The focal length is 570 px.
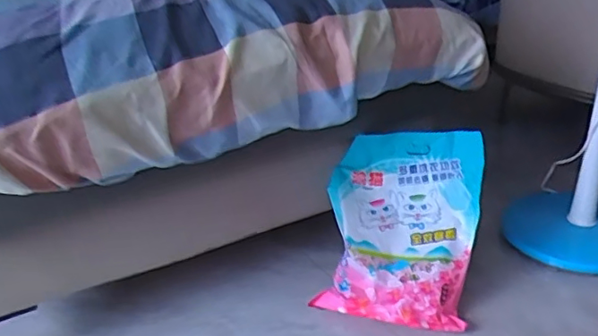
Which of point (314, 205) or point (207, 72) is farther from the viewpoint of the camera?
point (314, 205)

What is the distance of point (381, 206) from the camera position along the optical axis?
97.8cm

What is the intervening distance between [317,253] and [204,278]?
0.229 metres

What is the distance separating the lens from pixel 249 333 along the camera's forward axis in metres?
0.920

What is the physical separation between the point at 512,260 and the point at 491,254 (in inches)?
1.59

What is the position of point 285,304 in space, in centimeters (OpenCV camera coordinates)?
(-2.4, 24.2, 99.0)

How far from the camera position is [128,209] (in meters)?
0.787

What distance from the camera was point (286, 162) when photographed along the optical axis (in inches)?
36.32

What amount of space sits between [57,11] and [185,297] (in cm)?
52.5

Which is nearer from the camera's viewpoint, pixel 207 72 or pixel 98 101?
pixel 98 101

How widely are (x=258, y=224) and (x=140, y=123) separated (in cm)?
35.1

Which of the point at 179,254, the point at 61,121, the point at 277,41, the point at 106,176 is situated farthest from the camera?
the point at 179,254

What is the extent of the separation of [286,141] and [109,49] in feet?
0.972

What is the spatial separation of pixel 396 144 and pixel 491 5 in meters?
1.448

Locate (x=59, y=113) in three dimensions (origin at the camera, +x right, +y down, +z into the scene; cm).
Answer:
(-26.8, -6.0, 64.0)

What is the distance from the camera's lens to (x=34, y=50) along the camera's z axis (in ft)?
2.254

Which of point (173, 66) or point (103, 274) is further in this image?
point (103, 274)

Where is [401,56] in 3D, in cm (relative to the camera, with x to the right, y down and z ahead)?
(16.4, -17.7, 91.6)

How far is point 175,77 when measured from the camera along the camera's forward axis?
0.728 metres

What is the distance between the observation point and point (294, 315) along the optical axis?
0.960 m

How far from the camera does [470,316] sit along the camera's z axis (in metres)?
0.918

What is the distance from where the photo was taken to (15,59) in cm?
67.6

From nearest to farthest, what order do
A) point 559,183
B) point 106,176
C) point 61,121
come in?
point 61,121, point 106,176, point 559,183
